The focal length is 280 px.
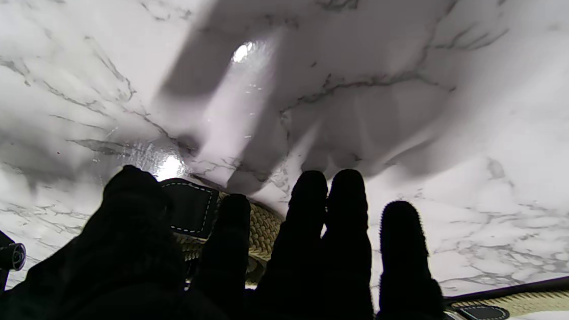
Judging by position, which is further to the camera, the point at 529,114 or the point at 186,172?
the point at 186,172

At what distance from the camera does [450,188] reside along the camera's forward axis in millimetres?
153

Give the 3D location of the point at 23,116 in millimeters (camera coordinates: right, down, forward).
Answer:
(-148, -24, 149)

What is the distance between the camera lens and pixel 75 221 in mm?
247

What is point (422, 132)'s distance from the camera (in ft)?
0.418

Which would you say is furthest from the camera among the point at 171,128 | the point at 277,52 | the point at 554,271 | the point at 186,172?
the point at 554,271

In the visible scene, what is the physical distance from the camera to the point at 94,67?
0.393ft

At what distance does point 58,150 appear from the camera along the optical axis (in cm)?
16.8

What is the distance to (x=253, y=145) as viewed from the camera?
146mm

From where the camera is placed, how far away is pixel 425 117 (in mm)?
121

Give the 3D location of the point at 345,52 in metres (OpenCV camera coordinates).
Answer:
(0.022, -0.039, 0.104)

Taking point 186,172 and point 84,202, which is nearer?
point 186,172

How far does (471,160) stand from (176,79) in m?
0.141

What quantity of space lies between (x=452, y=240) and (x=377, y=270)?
0.072m

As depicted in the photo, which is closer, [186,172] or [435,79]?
[435,79]

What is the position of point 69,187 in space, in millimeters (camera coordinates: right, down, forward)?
(-164, 21, 201)

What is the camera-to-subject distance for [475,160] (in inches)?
5.37

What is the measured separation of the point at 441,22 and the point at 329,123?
54mm

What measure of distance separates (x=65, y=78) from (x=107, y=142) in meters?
0.042

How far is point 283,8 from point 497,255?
217 millimetres

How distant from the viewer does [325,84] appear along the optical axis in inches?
4.51

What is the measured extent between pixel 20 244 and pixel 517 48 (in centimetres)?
28.6

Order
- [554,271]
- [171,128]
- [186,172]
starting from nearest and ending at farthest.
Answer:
[171,128] → [186,172] → [554,271]
